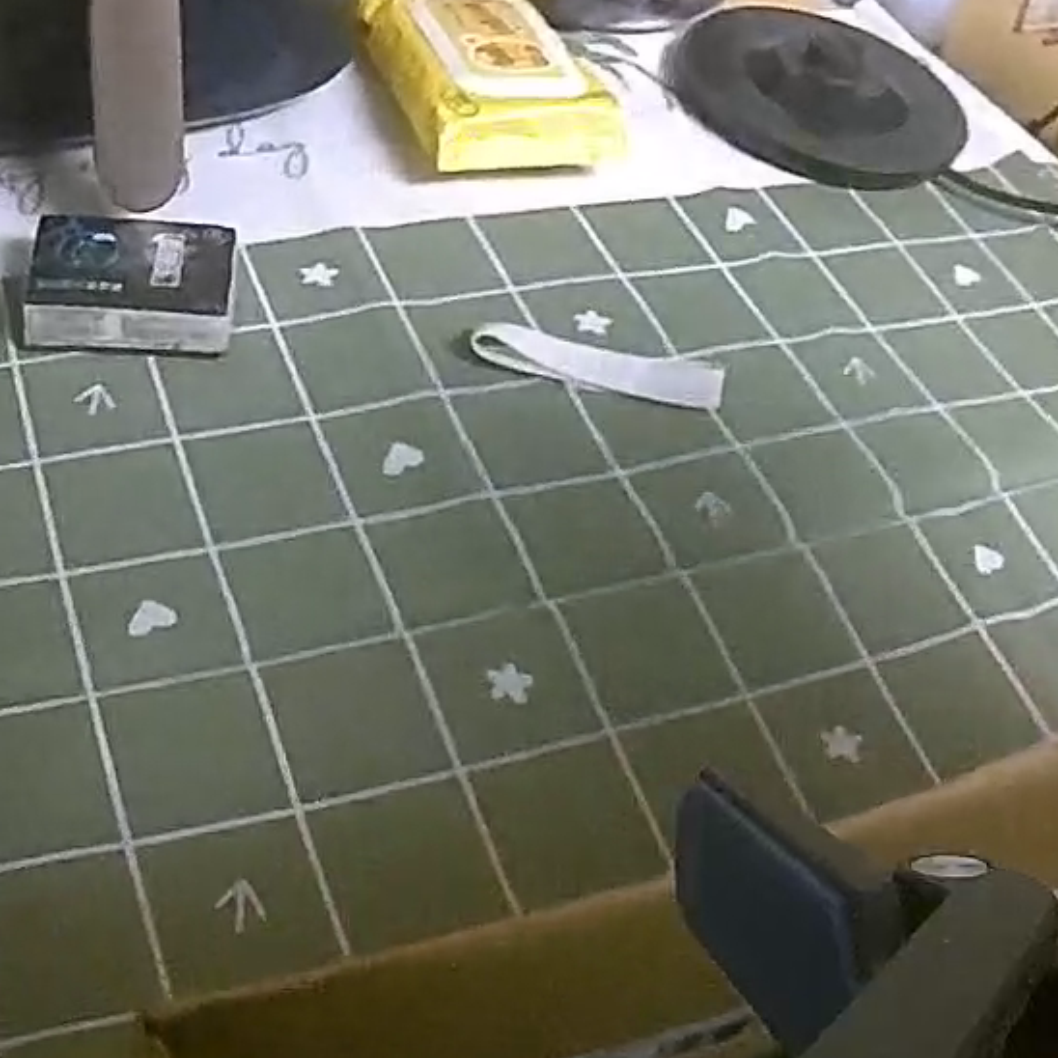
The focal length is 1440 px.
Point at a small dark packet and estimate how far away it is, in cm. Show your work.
Pixel: (130, 288)
Opposite edges: (20, 279), (234, 287)
Span in the image = √((234 - 20)² + (287 - 279)²) = 214 px
True span ≈ 7.6 cm
Distance = focal length × true span / span in the image = 1440 × 7.6 / 214 = 51.1 cm
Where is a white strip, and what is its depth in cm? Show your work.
Pixel: (599, 365)
Opposite edges: (470, 342), (723, 393)
Span in the image = √((723 - 470)² + (393 - 342)²) = 258 px
True span ≈ 9.7 cm
Distance = focal length × true span / span in the image = 1440 × 9.7 / 258 = 54.1 cm
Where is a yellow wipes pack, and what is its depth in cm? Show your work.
Pixel: (487, 76)
Opposite edges: (378, 86), (600, 75)
Span in the image = √((600 - 378)² + (86 - 75)²) = 222 px
True span ≈ 9.8 cm
Distance = focal length × true span / span in the image = 1440 × 9.8 / 222 = 63.6 cm
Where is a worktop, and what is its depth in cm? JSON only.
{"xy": [329, 526], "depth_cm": 46.5}
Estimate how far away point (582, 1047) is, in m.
0.227
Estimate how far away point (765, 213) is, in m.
0.609
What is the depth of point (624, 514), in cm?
47.5
